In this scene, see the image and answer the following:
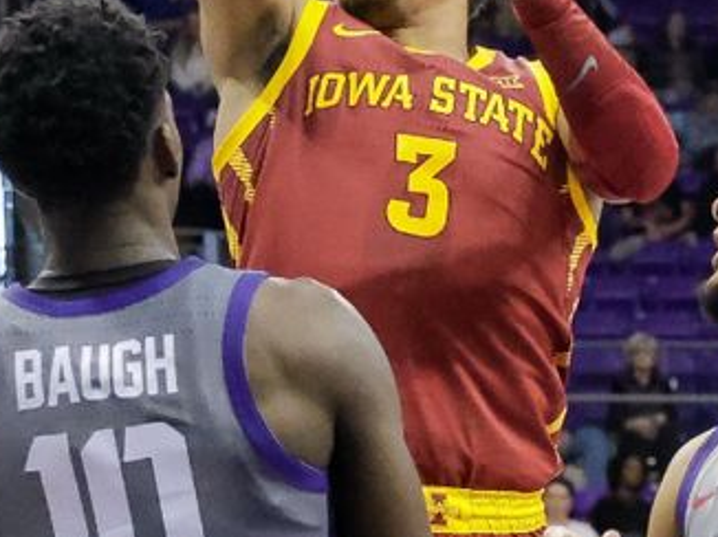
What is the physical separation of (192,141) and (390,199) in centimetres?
1305

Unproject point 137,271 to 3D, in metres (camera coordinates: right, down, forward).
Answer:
(-0.27, 0.00, 3.91)

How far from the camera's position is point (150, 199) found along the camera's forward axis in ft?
13.1

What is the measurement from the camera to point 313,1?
5360 millimetres

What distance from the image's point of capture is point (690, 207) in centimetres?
1875

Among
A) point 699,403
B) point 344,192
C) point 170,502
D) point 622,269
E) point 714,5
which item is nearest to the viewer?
point 170,502

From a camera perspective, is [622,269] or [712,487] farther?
[622,269]

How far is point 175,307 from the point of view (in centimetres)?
385

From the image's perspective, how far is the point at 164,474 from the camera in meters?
3.78

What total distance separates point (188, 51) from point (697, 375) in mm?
4363

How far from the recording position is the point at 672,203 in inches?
745

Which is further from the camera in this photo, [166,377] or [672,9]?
[672,9]

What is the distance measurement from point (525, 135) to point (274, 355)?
1626 mm

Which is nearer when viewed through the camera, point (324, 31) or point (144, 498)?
point (144, 498)

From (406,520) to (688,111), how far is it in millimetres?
15656

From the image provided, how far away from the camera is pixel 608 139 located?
523cm

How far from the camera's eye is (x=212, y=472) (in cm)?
378

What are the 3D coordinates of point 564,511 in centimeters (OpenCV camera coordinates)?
(87, 102, 1340)

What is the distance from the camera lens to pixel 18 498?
384 cm

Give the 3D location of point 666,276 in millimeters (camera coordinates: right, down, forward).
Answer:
(1771, 44, 18340)

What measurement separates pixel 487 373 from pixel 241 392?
150cm

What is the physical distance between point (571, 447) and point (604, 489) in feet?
1.17

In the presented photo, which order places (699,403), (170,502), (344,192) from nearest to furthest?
(170,502) < (344,192) < (699,403)
